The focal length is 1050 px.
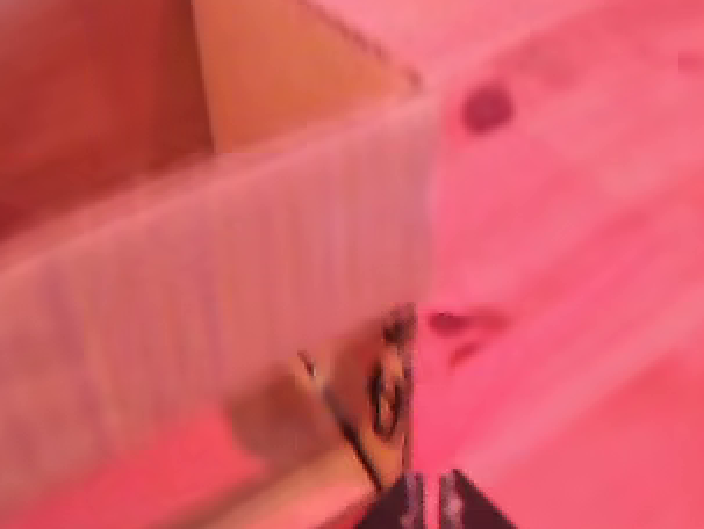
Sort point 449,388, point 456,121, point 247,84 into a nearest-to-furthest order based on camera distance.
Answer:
point 247,84
point 449,388
point 456,121

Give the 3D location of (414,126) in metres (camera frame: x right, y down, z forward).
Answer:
(0.014, -0.032, 0.241)

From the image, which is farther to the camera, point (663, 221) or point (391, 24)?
point (391, 24)

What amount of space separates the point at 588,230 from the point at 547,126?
73mm

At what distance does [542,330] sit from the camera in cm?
41.1

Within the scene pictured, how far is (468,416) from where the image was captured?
1.262ft

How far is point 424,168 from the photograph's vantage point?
25.1 centimetres

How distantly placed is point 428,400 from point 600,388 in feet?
0.212

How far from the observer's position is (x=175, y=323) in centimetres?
23.4

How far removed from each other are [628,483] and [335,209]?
17.9 centimetres

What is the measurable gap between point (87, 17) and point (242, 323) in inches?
4.77

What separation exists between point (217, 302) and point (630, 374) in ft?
0.689

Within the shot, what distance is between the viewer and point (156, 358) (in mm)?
237

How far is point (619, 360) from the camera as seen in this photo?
400 mm

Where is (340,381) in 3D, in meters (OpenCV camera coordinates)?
(-0.004, 0.039, 0.343)

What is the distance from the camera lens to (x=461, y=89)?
1.719ft

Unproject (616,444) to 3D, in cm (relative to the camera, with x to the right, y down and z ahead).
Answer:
(9.5, 6.5, 37.3)

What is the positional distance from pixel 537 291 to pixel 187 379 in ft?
0.700

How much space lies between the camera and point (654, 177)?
473 mm

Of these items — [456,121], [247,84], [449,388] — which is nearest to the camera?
[247,84]

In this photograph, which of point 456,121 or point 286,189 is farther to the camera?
point 456,121

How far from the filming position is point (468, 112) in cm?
51.0

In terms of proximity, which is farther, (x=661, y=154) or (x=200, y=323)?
(x=661, y=154)
